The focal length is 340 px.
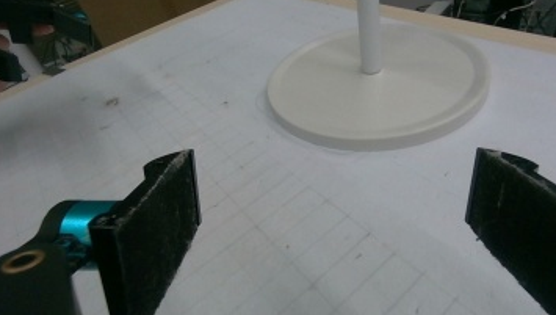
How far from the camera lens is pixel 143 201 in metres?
0.071

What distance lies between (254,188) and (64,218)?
18.9 centimetres

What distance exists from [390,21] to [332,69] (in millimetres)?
147

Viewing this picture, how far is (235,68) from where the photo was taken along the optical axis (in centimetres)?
41.8

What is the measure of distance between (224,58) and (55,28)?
0.591 ft

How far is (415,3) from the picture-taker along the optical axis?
2010 mm

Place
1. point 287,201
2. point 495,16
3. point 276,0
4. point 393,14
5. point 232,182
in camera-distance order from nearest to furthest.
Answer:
point 287,201 < point 232,182 < point 393,14 < point 276,0 < point 495,16

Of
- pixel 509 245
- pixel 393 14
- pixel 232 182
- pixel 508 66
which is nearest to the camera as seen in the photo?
pixel 509 245

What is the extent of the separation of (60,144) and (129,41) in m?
0.328

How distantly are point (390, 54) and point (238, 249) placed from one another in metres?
0.247

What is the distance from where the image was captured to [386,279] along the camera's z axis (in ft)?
0.608

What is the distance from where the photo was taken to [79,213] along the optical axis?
7.4 cm

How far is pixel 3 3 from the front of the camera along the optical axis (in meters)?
0.323

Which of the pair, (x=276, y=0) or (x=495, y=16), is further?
(x=495, y=16)

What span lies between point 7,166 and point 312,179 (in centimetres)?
32.3

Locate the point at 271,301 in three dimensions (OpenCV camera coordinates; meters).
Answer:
(-0.003, 0.081, 0.192)

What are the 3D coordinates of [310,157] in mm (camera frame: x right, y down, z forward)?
(27, 0, 271)

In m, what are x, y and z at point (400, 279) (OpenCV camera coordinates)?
(0.067, 0.067, 0.184)

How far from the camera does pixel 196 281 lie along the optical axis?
0.213 m

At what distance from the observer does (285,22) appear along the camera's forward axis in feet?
1.614

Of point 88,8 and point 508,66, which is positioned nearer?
point 508,66

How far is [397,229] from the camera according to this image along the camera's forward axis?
8.11 inches

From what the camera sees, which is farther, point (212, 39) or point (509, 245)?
point (212, 39)
